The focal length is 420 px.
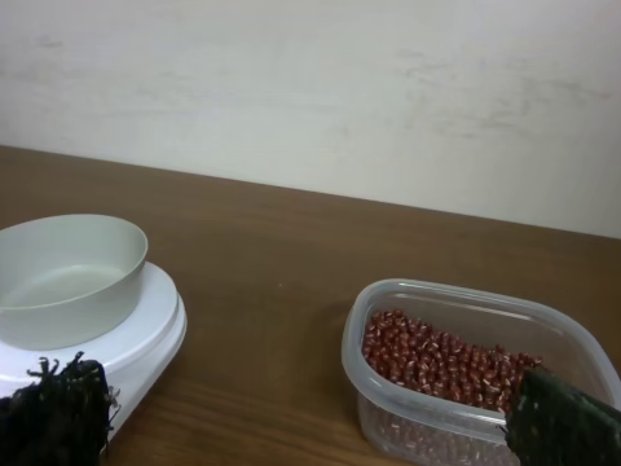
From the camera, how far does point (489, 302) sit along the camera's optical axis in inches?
11.95

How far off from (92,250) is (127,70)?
0.382 metres

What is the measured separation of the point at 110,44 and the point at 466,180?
545mm

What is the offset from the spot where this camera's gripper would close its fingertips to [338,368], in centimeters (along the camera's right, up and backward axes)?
(2.1, -7.2, -23.8)

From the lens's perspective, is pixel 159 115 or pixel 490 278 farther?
pixel 159 115

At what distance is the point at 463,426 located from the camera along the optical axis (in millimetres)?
214

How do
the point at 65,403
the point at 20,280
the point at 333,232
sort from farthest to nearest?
the point at 333,232 > the point at 20,280 > the point at 65,403

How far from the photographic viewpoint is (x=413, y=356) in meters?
0.279

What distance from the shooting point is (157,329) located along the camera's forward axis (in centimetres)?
30.5

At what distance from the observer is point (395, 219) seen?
0.573 meters

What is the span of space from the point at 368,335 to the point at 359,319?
0.021 meters

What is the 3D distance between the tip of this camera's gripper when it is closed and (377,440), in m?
0.205

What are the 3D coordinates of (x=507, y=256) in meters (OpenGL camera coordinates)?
(0.239, -0.029, -0.503)

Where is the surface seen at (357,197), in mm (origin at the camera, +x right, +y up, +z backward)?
(71, 53, -626)

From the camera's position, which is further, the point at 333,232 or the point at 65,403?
the point at 333,232

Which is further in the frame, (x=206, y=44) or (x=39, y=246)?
(x=206, y=44)

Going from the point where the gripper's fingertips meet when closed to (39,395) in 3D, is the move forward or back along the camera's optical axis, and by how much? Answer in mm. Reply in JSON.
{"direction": "back", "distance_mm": 21}

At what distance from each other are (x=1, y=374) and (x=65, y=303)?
67 mm

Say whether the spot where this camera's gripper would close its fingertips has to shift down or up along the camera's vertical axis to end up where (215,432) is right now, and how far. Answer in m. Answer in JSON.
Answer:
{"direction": "down", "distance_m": 0.097}

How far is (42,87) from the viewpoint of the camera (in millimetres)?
664

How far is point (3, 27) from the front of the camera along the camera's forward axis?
63.4cm

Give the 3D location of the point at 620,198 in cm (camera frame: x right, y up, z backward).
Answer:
(40.8, 4.5, -54.1)

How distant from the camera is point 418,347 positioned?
0.287 metres

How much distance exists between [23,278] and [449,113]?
497mm

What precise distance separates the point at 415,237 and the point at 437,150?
5.10 inches

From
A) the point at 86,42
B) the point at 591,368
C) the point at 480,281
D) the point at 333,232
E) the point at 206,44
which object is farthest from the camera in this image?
the point at 86,42

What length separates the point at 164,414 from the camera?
287 mm
